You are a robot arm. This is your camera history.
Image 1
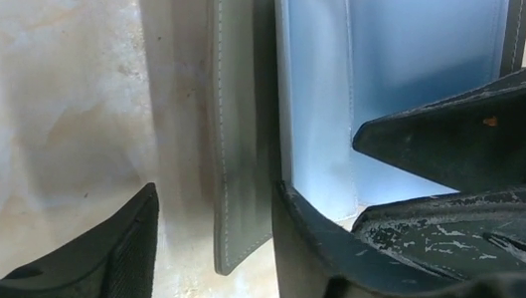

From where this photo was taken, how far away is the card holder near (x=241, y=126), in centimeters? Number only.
14.5
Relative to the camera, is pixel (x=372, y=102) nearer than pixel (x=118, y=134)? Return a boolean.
false
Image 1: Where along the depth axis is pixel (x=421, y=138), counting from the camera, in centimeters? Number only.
16.6
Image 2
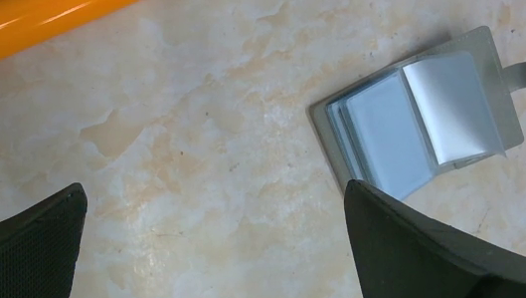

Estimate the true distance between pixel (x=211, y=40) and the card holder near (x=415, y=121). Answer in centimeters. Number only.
17.5
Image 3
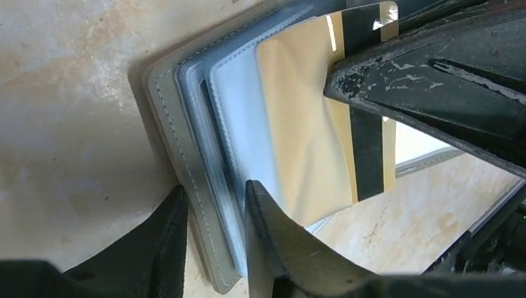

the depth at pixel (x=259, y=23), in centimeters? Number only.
13.8
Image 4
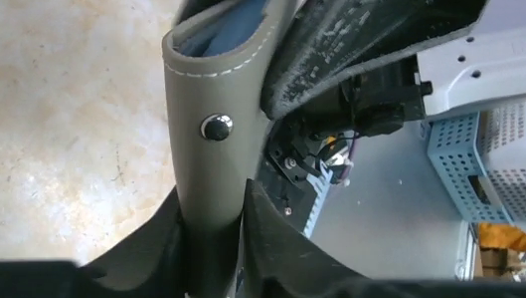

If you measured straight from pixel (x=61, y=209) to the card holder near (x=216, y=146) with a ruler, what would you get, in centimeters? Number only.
24.7
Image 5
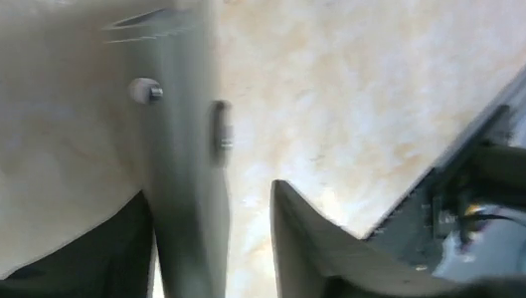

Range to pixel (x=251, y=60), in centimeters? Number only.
20.7
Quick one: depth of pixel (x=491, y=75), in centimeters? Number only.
47.4
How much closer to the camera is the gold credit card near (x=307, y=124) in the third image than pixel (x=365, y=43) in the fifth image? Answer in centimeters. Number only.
11.9
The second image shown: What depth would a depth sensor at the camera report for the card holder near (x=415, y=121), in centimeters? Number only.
35.6
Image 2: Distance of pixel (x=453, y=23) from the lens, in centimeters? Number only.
37.8
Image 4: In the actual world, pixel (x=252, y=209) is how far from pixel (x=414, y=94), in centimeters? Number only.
34.7
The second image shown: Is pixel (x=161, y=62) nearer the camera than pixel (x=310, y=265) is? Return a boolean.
true
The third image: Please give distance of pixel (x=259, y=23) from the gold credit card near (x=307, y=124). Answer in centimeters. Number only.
4.3
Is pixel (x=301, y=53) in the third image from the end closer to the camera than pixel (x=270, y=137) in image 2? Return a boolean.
true
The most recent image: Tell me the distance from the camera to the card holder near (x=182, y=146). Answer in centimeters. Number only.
10.6
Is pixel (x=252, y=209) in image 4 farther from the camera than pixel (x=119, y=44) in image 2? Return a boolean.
false
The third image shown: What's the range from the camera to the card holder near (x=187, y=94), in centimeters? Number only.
12.5
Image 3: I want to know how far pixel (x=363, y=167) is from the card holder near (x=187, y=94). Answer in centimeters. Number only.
9.0
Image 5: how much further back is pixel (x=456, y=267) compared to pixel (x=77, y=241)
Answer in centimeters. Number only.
41.3
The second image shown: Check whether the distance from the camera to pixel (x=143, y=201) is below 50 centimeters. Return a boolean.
true
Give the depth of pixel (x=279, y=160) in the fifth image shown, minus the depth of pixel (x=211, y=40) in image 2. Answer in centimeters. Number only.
-6.7
